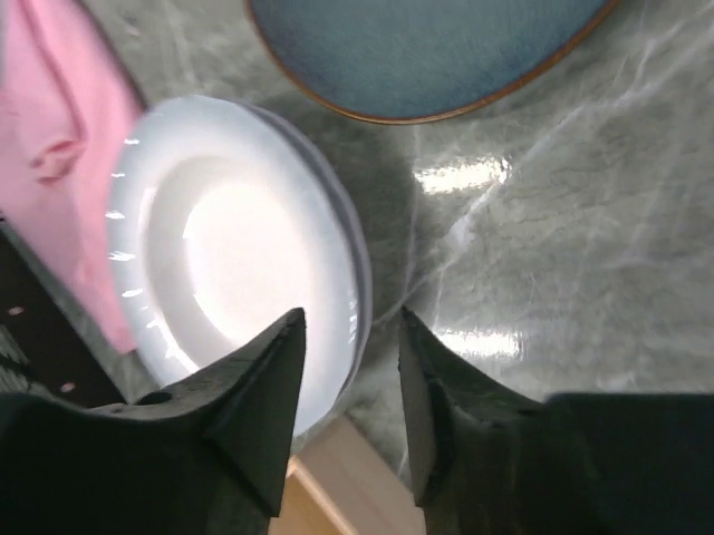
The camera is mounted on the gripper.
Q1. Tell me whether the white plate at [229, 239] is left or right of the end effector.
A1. left

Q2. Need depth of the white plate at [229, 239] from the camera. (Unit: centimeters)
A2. 28.7

